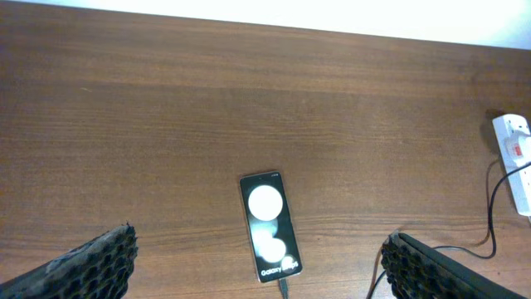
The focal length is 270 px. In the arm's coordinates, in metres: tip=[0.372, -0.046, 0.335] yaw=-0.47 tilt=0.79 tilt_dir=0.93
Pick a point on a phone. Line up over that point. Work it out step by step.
Phone: pixel (275, 249)
Going straight down, the gripper lands at: (226, 239)
Error right in the picture ≈ 0.078 m
Error up in the picture ≈ -0.014 m
Picture right, in the arm's axes = (cos(yaw), sin(yaw)) = (cos(-0.47), sin(-0.47)) = (0.892, -0.453)
Picture up, in the arm's axes = (-sin(yaw), cos(yaw)) = (0.453, 0.892)
Move = error right × picture right + error up × picture up = 0.078 × (0.892, -0.453) + (-0.014) × (0.453, 0.892) = (0.063, -0.048) m
Target = tip + move = (0.372, -0.046) + (0.063, -0.048) = (0.435, -0.094) m
Length of the move = √(0.063² + (-0.048)²) = 0.079 m
Lined up before moving (within 0.02 m)? 0.079 ≥ 0.02, so no
